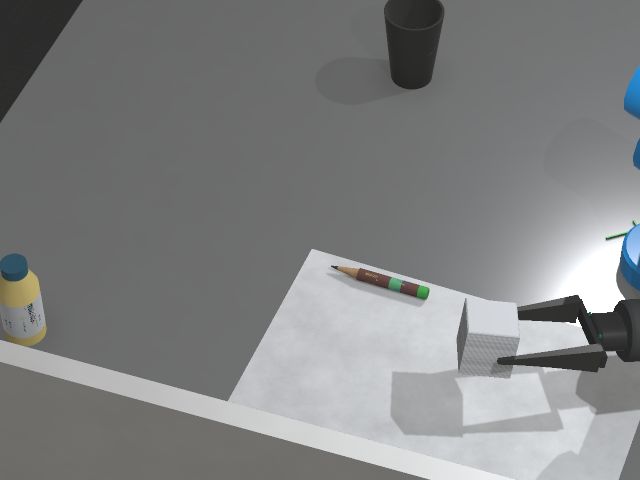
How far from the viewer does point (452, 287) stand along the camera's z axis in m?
2.142

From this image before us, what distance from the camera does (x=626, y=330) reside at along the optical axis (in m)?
1.876

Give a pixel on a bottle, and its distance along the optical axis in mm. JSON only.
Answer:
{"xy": [20, 302], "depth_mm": 2028}

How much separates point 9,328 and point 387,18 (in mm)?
624

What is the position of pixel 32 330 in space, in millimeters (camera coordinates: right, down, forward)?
(-323, 102, 2067)

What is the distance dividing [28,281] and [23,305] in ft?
0.094

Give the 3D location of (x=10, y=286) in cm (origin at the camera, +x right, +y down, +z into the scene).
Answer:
(-34.0, 5.1, 201.9)

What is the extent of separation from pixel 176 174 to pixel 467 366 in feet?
1.871

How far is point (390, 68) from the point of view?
237.8 centimetres

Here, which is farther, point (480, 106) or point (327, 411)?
point (480, 106)

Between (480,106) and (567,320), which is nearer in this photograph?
(567,320)

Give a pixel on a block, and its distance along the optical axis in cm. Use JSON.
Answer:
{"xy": [487, 337], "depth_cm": 182.7}

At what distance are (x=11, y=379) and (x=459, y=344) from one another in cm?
59.0

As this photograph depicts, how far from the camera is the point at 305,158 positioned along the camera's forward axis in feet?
7.513

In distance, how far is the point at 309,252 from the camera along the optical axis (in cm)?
218.0

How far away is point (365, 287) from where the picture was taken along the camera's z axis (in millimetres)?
2141

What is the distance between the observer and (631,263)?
212.2cm

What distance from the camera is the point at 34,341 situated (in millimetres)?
2081
